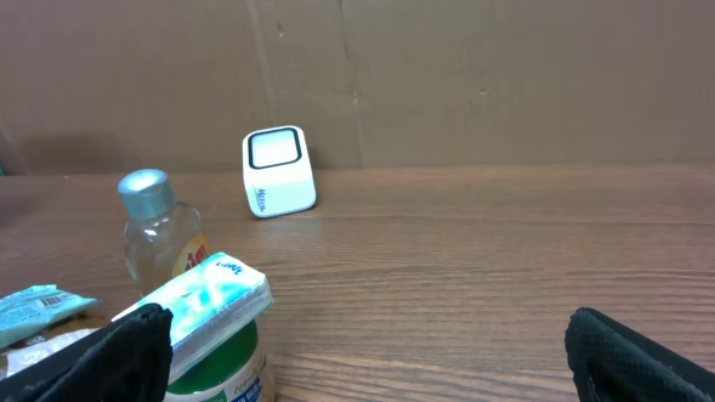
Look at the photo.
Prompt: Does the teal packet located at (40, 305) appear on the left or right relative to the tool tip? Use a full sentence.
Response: Horizontally, the teal packet located at (40, 305) is offset from the gripper to the left.

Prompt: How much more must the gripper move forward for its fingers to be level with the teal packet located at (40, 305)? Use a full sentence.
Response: The approach-axis offset between the TCP and the teal packet located at (40, 305) is 0.199 meters.

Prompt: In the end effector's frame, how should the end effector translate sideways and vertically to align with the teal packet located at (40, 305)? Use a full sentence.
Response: The in-plane displacement from the gripper axis to the teal packet located at (40, 305) amounts to 0.306 meters left and 0.176 meters down.

